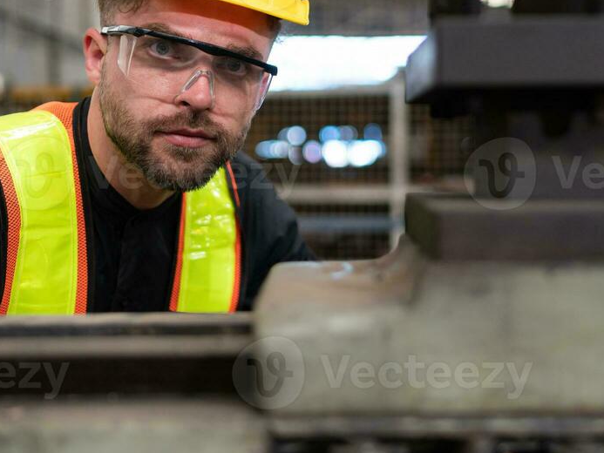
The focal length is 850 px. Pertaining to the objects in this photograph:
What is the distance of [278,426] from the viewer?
775 mm

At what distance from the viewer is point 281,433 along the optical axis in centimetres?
78

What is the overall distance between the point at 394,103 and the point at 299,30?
4.02ft

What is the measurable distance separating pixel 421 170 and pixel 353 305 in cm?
568

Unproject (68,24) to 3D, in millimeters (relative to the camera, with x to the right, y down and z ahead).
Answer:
(-3334, -2896, 12283)

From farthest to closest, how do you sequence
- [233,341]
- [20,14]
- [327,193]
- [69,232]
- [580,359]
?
1. [20,14]
2. [327,193]
3. [69,232]
4. [233,341]
5. [580,359]

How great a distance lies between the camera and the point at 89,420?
81cm

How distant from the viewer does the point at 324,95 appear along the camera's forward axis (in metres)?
6.10

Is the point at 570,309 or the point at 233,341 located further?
the point at 233,341

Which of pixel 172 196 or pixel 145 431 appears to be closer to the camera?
pixel 145 431

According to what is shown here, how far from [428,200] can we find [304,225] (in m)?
4.90

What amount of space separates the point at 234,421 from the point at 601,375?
336mm

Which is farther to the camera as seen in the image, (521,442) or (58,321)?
(58,321)

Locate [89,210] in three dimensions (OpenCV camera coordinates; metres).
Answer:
(-0.40, -0.03, 1.63)

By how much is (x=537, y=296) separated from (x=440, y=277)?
9 cm

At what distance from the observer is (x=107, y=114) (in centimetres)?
161

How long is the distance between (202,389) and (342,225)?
482cm

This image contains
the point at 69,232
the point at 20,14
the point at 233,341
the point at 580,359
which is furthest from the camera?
the point at 20,14

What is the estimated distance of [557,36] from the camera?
75 cm

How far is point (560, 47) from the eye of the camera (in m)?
0.75

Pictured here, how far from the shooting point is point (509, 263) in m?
0.76

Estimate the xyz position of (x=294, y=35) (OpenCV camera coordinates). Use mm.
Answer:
(-37, -975, 4309)

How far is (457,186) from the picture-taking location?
585cm
